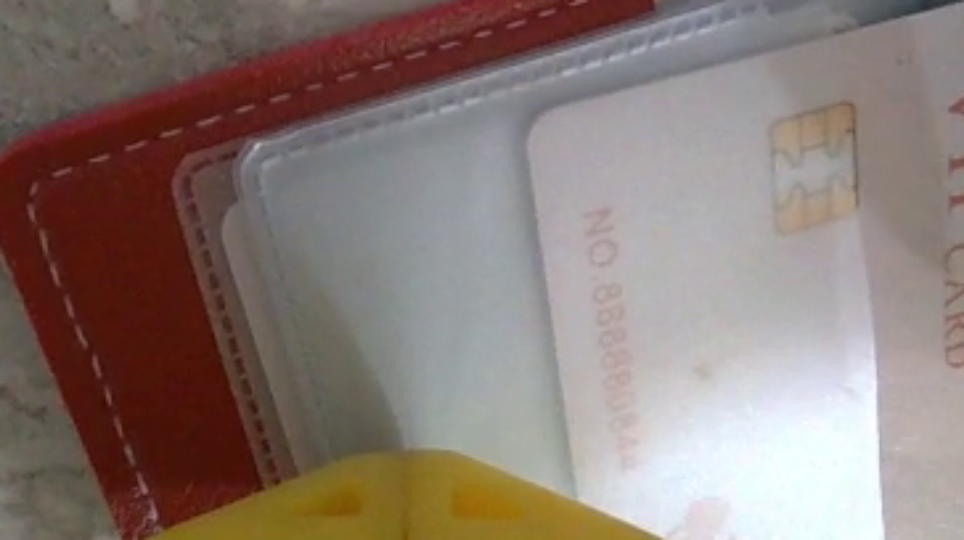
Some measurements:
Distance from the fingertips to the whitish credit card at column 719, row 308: 3 cm.
